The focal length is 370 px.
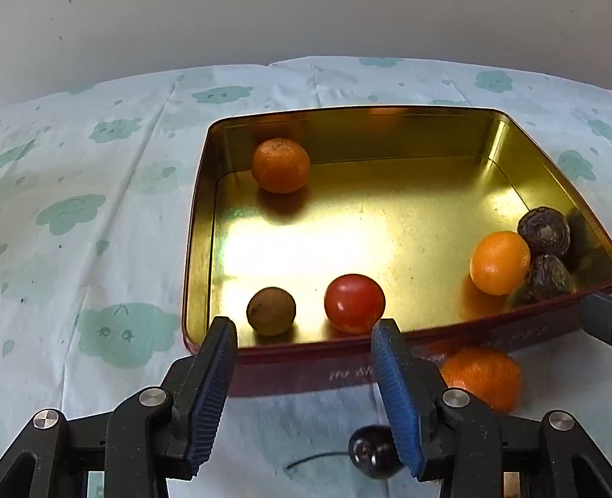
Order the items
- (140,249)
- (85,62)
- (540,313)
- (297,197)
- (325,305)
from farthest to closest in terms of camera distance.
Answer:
1. (85,62)
2. (297,197)
3. (140,249)
4. (325,305)
5. (540,313)

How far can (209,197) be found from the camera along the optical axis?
0.762 feet

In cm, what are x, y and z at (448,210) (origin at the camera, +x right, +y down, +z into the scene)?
(10.3, -2.7, 25.4)

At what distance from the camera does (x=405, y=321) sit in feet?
0.65

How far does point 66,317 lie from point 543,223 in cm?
31.1

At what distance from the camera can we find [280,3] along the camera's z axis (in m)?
0.47

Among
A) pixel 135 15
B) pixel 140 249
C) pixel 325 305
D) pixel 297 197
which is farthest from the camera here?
pixel 135 15

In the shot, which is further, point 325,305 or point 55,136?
point 55,136

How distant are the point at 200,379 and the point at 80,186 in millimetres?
275

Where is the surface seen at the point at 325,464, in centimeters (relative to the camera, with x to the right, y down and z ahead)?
(0.9, 9.9, 14.9)

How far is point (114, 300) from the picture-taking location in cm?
20.7

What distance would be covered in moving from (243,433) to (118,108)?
38.1cm

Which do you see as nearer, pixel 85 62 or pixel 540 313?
pixel 540 313

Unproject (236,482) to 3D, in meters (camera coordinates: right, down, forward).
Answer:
(-0.031, 0.106, 0.143)

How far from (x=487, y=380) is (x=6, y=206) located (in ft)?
1.31

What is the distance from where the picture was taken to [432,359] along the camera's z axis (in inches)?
6.16

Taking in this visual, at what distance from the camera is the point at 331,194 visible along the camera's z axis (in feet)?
0.87

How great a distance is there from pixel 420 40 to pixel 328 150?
39.7cm

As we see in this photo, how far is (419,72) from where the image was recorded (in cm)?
40.7

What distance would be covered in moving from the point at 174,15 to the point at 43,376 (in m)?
0.54

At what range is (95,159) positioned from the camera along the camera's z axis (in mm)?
307

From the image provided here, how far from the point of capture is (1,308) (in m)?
0.20

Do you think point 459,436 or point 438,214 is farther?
point 438,214
